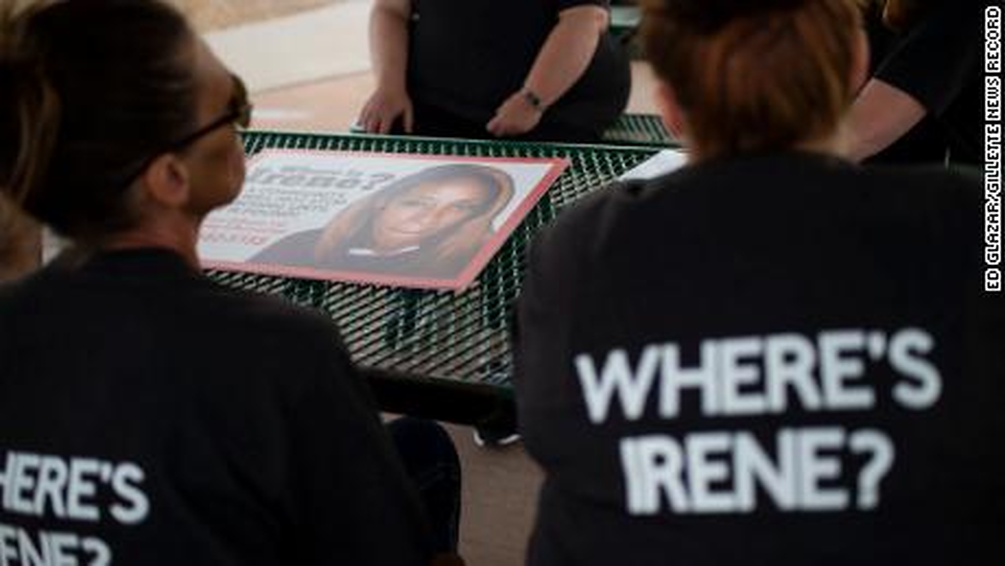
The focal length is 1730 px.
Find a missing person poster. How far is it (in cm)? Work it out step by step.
Pixel: (374, 217)
Edge pixels: (204, 230), (545, 191)
Span in the image = sqrt((545 - 204)**2 + (230 - 191)**2) = 343 px
Real span ~ 48.9 cm
Depth = focal length * real span / span in the image = 1730 * 48.9 / 343 = 246.6 cm
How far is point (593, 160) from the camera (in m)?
2.602
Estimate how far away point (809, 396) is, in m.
1.678
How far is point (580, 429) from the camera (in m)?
1.764
